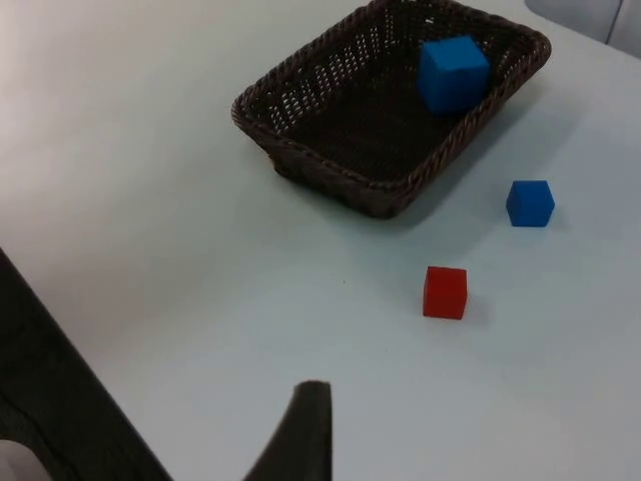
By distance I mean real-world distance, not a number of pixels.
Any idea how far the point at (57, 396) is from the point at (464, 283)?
802 millimeters.
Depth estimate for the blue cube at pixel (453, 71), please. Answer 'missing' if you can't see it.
577 millimeters.
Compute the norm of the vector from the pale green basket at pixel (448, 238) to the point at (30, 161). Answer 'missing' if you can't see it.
missing
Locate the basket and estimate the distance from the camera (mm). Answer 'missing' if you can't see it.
(331, 171), 484 millimeters
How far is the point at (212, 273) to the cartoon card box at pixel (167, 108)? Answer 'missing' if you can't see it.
missing
